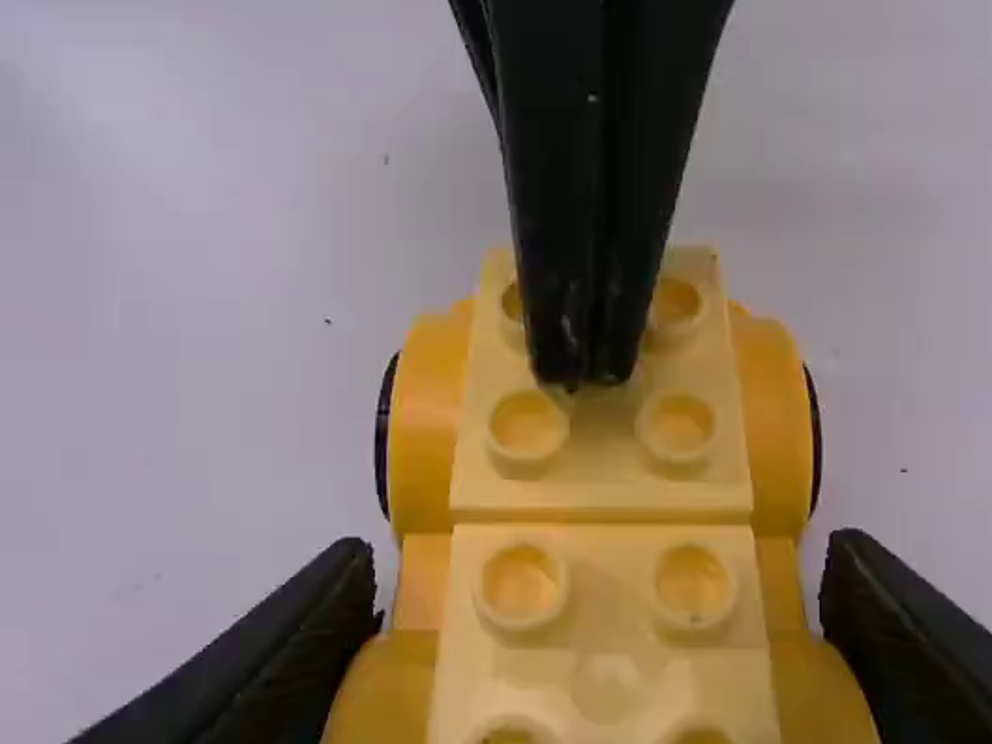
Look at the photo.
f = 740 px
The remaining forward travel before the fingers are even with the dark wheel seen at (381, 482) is 0.6 centimeters.
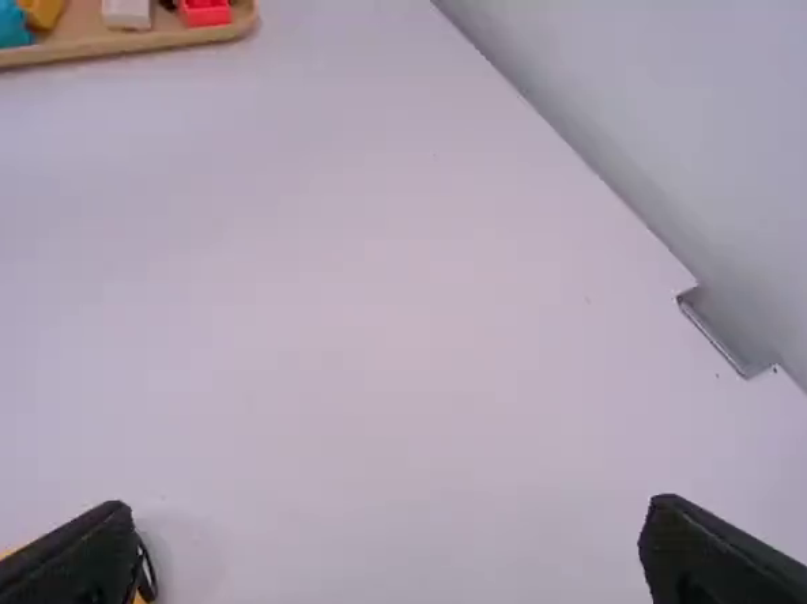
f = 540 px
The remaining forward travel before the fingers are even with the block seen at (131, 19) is 37.8 centimeters.
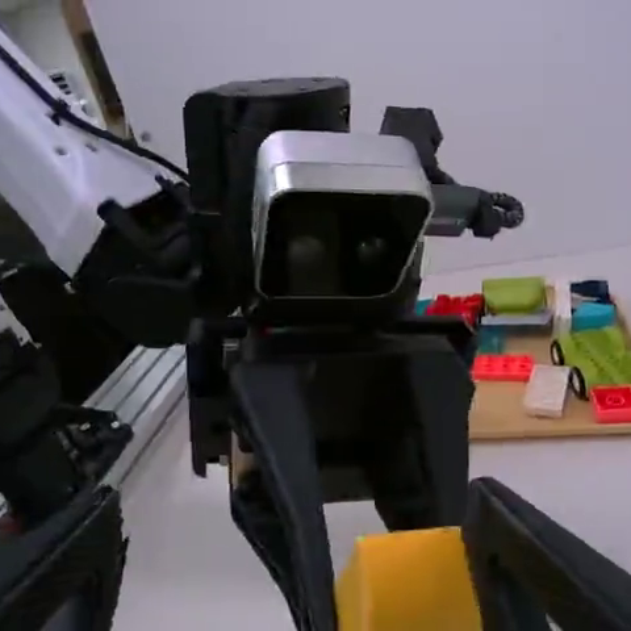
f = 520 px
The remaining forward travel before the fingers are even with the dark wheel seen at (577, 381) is 32.3 centimeters.
